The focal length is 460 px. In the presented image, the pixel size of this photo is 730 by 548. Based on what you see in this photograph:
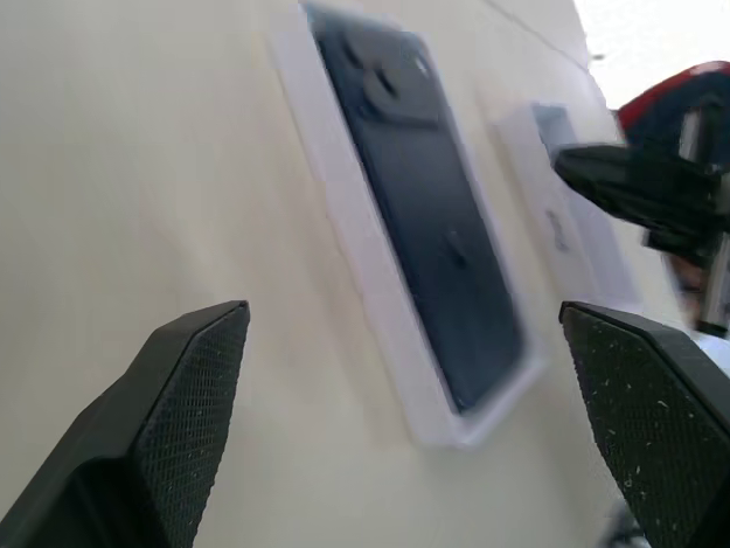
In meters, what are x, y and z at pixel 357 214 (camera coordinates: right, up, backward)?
(-0.003, 0.023, -0.178)

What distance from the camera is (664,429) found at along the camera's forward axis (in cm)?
6.7

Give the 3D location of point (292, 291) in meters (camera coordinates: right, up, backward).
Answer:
(-0.026, -0.006, -0.164)

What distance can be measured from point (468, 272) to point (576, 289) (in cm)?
18.6

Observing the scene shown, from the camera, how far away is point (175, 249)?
0.134 meters

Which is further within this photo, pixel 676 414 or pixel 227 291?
pixel 227 291

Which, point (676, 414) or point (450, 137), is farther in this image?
point (450, 137)

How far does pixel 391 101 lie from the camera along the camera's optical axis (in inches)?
8.05

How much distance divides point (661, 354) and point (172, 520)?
0.249ft

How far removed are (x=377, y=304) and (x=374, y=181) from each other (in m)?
0.048

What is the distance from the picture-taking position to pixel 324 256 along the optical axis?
18.1 cm

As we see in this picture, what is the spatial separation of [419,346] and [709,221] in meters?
0.148

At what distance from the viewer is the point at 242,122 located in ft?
0.559

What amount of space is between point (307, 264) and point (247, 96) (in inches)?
2.71

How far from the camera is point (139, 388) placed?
0.063m

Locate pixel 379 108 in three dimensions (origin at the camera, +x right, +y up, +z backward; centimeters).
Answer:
(0.6, 7.1, -19.6)

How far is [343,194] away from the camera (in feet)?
0.591

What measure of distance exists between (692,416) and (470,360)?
0.447 ft

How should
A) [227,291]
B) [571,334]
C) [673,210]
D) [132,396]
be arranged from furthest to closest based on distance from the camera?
[673,210]
[227,291]
[571,334]
[132,396]

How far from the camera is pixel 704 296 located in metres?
0.207

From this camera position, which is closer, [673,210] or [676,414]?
[676,414]

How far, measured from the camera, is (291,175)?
18.0cm

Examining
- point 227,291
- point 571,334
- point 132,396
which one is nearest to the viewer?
point 132,396
